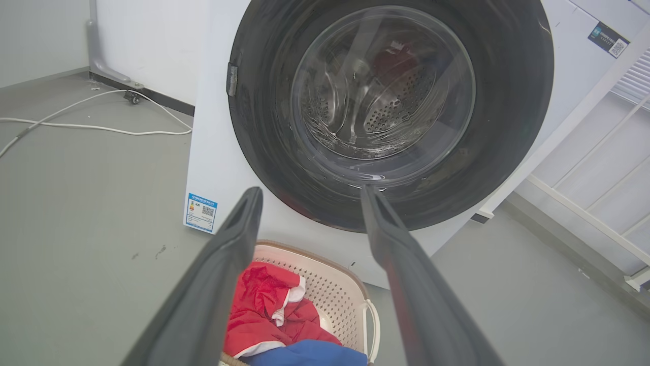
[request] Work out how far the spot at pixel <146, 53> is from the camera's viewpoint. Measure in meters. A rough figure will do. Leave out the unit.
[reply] 0.96
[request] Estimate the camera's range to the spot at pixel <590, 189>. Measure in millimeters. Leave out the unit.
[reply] 1347
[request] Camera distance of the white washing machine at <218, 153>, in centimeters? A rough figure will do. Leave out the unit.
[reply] 50
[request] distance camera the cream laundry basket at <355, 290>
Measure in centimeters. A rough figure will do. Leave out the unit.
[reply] 54
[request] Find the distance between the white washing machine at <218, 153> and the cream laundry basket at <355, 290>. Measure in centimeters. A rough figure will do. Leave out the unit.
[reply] 41
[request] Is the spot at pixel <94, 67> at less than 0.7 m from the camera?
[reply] No.
